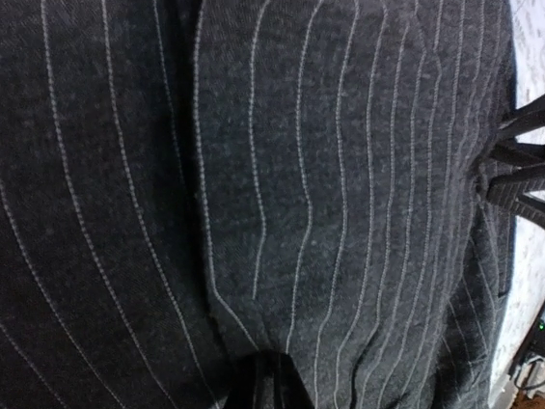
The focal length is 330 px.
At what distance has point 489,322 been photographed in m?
0.175

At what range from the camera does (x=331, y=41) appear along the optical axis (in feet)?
0.276

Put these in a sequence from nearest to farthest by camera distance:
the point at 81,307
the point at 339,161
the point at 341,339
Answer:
1. the point at 81,307
2. the point at 339,161
3. the point at 341,339

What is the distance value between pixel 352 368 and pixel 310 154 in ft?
0.304

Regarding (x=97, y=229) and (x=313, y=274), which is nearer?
(x=97, y=229)

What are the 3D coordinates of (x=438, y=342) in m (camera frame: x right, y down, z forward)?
(0.099, 0.083, 0.168)

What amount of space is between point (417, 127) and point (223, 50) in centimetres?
7.9

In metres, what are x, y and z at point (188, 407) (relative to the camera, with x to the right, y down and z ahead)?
(-0.024, 0.059, 0.081)

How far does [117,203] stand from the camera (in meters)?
0.063

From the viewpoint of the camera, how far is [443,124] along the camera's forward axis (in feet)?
0.398

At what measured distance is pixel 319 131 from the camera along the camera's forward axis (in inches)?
3.46

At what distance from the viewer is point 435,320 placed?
0.157m

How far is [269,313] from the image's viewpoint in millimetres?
91

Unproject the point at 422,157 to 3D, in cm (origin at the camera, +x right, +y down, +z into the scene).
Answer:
(5.8, -1.8, 11.7)

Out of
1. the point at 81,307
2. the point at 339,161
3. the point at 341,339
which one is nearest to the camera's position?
the point at 81,307

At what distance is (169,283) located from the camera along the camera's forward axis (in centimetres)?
7.3

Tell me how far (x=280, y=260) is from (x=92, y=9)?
0.251ft

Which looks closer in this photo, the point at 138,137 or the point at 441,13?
the point at 138,137

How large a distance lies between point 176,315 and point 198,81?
5.6cm

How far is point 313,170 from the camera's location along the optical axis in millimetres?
89

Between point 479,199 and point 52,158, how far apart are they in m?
0.183

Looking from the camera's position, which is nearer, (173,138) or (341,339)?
(173,138)

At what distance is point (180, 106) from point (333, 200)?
5.0 centimetres
